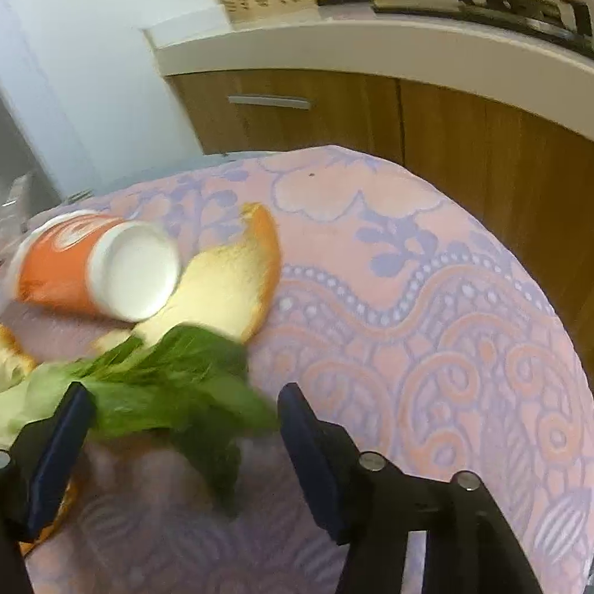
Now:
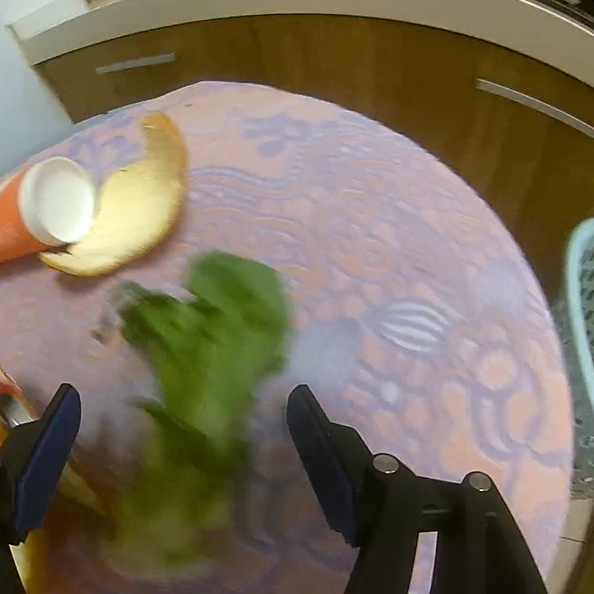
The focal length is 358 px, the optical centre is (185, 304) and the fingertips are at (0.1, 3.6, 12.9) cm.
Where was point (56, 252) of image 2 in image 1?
[119, 326]
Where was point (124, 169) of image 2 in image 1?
[215, 250]
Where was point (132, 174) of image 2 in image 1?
[221, 258]
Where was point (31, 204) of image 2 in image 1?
[101, 271]
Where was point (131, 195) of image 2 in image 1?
[215, 284]
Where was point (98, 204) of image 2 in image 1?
[179, 281]
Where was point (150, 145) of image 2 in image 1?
[246, 231]
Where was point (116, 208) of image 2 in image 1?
[196, 294]
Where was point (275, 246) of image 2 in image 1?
[349, 405]
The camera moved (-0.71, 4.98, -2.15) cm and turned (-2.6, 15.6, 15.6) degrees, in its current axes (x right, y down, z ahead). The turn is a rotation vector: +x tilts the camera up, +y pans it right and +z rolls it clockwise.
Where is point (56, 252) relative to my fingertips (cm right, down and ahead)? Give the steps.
Match in image 1: (119, 326)
Lens distortion: small
With the camera's turn undone = (119, 326) rotated by (2.6, -15.6, -15.6) degrees = (19, 344)
Parallax in y = 344 - 252 = 92 px
Pixels from centre = 344 - 304 = 40 px
Depth = (focal length * move down - pixels from centre * move ahead) / parallax = (358 * 4.98 - 40 * (-2.15)) / 92 = (1782.84 - (-86)) / 92 = 1868.84 / 92 = 20.3 cm
Right of the camera: about -7.7 cm
Down from the camera: about -3.1 cm
Offset = (right, down, depth) - fingertips = (-7.7, -3.1, 20.3) - (0.1, 3.6, 12.9) = (-7.8, -6.7, 7.4) cm
Between the fingers? no
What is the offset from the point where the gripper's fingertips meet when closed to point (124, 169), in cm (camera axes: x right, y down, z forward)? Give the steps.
Match in image 1: (215, 250)
Lens distortion: too large to triangulate
Estimated depth: about 21.3 cm
Right of the camera: about -3.8 cm
Down from the camera: about -8.5 cm
Offset = (right, down, depth) - fingertips = (-3.8, -8.5, 21.3) - (0.1, 3.6, 12.9) = (-3.9, -12.1, 8.4) cm
Between the fingers? no
